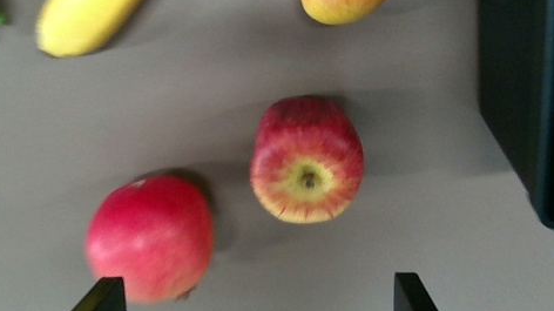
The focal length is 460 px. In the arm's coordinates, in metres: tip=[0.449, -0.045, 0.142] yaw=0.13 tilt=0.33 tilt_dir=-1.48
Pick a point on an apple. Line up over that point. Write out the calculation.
Apple: at (308, 159)
Spot straight below the gripper: (273, 161)
Gap right in the image ≈ 0.018 m
Gap up in the image ≈ 0.001 m
Image right, in the arm's axes = (cos(yaw), sin(yaw)) = (cos(0.13), sin(0.13)) = (0.992, 0.130)
Image up, in the arm's axes = (-sin(yaw), cos(yaw)) = (-0.130, 0.992)
Move = gap right × image right + gap up × image up = 0.018 × (0.992, 0.130) + 0.001 × (-0.130, 0.992) = (0.018, 0.003) m
New position = tip + move = (0.449, -0.045) + (0.018, 0.003) = (0.467, -0.042) m
Distance to move = √(0.018² + 0.003²) = 0.018 m
Lined up before moving (within 0.02 m)? 0.018 < 0.02, so yes
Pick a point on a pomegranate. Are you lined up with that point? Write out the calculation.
Pomegranate: at (151, 236)
Spot straight below the gripper: (273, 161)
Gap right in the image ≈ -0.073 m
Gap up in the image ≈ -0.050 m
Image right, in the arm's axes = (cos(yaw), sin(yaw)) = (cos(0.13), sin(0.13)) = (0.992, 0.130)
Image up, in the arm's axes = (-sin(yaw), cos(yaw)) = (-0.130, 0.992)
Move = gap right × image right + gap up × image up = -0.073 × (0.992, 0.130) + (-0.050) × (-0.130, 0.992) = (-0.066, -0.059) m
New position = tip + move = (0.449, -0.045) + (-0.066, -0.059) = (0.383, -0.104) m
Distance to move = √((-0.066)² + (-0.059)²) = 0.089 m
Lined up (within 0.02 m)? 0.089 ≥ 0.02, so no
